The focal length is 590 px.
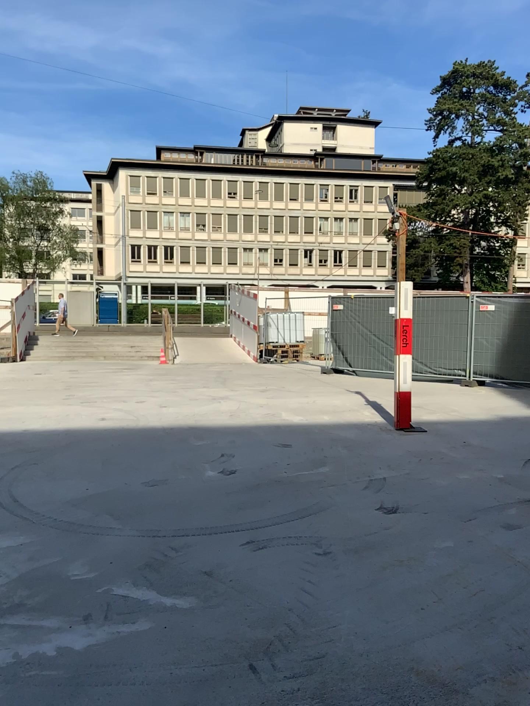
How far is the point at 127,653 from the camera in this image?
8.86ft

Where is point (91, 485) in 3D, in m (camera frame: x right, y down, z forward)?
(-1.46, 1.19, 4.96)

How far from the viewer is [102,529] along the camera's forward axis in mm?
4168

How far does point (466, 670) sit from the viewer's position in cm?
261

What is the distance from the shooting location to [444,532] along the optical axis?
4195 millimetres

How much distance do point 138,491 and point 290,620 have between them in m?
2.22

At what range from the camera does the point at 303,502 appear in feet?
15.7

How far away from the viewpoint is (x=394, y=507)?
468cm

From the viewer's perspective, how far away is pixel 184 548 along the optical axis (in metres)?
3.89

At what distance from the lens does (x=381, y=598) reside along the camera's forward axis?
3244mm

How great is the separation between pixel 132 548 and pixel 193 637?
115 centimetres

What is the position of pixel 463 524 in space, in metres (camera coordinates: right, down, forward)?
(1.48, 1.33, 4.35)

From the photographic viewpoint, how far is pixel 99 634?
286cm

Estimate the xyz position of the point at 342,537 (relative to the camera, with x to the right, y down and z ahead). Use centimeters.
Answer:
(55, 135, 411)
